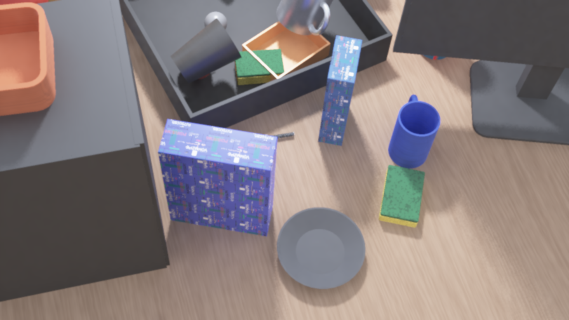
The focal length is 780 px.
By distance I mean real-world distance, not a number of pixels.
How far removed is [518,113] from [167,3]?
69.3cm

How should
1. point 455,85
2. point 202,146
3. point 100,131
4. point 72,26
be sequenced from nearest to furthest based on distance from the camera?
point 100,131, point 72,26, point 202,146, point 455,85

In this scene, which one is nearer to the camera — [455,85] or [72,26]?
[72,26]

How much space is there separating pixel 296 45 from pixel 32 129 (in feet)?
2.16

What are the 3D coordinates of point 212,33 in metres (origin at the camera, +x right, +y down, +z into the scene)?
(-0.121, -0.212, 1.305)

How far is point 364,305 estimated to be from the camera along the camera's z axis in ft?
4.00

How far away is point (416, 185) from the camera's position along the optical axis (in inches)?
51.34

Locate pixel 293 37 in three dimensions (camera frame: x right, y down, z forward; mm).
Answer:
(18, -233, 1478)

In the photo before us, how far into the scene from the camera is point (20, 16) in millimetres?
968

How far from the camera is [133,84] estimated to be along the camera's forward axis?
37.87 inches

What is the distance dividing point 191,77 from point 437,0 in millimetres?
426

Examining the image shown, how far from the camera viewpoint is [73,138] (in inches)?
36.21

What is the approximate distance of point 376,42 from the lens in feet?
4.58

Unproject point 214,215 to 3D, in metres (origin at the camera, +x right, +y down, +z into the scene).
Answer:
(-0.111, 0.088, 1.236)

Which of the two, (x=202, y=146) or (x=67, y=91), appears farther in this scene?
(x=202, y=146)

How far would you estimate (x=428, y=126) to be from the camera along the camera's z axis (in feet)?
4.35

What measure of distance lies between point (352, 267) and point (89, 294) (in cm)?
41.3

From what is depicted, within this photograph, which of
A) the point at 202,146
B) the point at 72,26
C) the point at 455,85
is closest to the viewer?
the point at 72,26

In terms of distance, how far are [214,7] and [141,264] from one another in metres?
0.56

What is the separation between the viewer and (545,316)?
1223mm

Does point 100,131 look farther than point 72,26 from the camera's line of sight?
No

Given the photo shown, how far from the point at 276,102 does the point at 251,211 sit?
0.27 meters

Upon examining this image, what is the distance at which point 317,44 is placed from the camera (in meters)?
1.47
